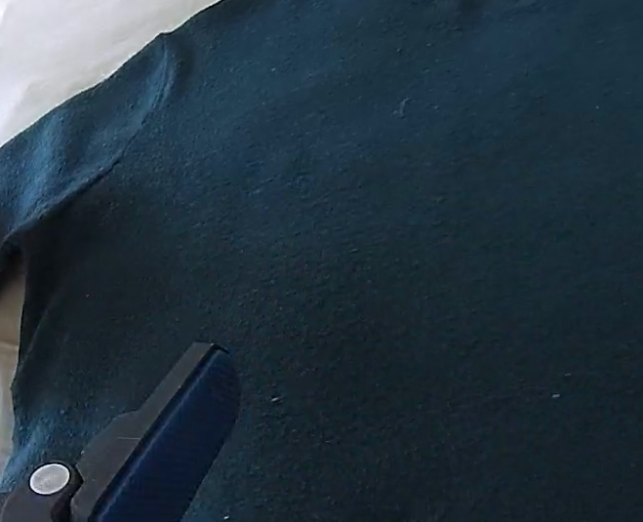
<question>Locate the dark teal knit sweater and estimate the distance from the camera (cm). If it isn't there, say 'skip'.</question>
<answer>(503, 184), 21 cm</answer>
